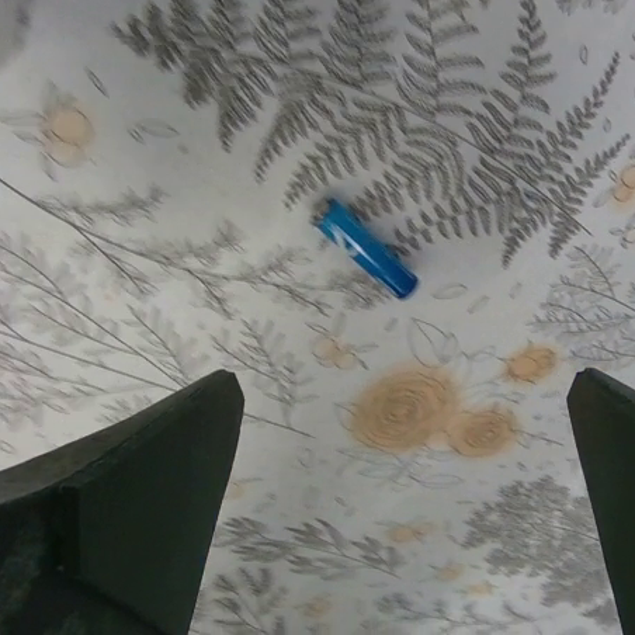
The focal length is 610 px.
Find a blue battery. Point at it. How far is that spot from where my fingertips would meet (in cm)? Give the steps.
Where the fingertips would meet: at (404, 379), depth: about 14.9 cm
Blue battery: at (337, 224), depth: about 18.7 cm
Ahead = object depth - fingertip depth = 18.7 - 14.9 = 3.8 cm
Right of the fingertips: about -2.1 cm
Down from the fingertips: about -4.3 cm
Straight-line distance = sqrt(ahead^2 + right^2 + down^2) = sqrt(3.8^2 + (-2.1)^2 + (-4.3)^2) = 6.1 cm
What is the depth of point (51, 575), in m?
0.071
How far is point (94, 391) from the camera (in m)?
0.206
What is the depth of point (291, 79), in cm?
16.9
